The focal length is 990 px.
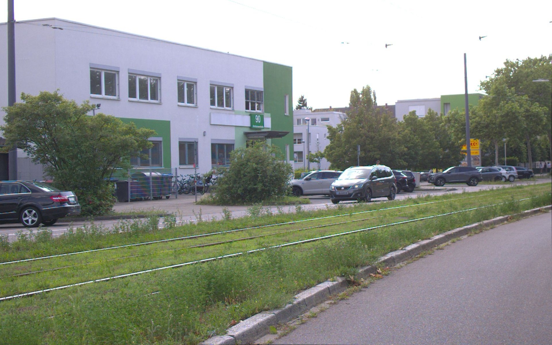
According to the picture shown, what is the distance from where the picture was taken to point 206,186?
5622 cm

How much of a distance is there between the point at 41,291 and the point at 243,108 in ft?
182

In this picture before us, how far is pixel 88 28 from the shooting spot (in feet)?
170

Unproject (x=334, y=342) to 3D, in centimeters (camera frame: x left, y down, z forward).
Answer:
(-51, 145, 831)

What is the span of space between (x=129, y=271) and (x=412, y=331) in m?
6.43

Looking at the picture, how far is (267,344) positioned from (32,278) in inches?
256

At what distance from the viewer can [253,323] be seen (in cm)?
847

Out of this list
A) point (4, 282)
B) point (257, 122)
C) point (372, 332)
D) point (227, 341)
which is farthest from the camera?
point (257, 122)

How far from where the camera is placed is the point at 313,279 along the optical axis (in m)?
10.9

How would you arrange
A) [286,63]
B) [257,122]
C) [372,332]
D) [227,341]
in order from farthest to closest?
1. [286,63]
2. [257,122]
3. [372,332]
4. [227,341]

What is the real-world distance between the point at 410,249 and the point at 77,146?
22629 mm

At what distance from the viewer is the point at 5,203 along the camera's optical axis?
29.9 m

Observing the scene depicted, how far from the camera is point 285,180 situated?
1818 inches

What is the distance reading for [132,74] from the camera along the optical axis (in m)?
55.4

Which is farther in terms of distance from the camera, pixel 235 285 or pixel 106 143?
pixel 106 143

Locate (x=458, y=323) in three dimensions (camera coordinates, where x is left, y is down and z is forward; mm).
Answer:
(-1709, 1420, 9103)

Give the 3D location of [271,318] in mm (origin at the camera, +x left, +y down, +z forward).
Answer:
(22, 1321, 8748)

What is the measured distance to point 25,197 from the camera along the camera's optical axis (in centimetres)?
2980

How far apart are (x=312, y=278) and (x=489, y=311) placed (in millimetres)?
2016

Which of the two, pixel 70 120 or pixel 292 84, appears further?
pixel 292 84

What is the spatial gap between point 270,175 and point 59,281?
32.8 metres

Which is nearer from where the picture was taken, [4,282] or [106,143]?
[4,282]

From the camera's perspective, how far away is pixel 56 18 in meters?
50.1
